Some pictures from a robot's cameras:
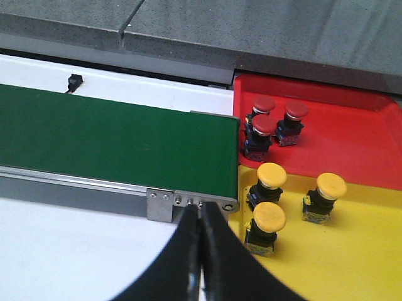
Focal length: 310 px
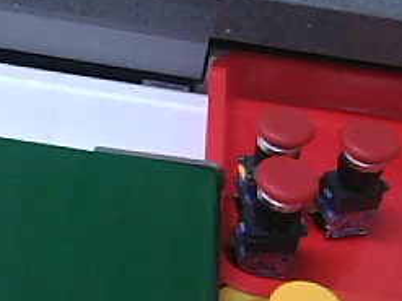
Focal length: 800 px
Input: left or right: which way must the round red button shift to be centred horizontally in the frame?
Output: left
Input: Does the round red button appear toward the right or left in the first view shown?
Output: right
